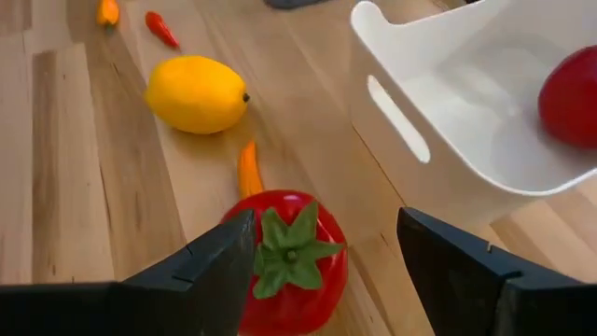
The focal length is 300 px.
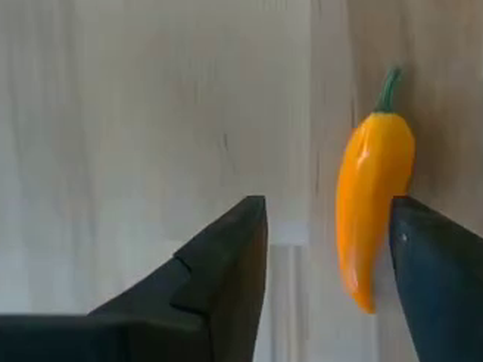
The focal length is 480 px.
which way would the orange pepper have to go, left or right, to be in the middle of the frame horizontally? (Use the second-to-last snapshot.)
right
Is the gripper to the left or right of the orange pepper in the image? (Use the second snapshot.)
left
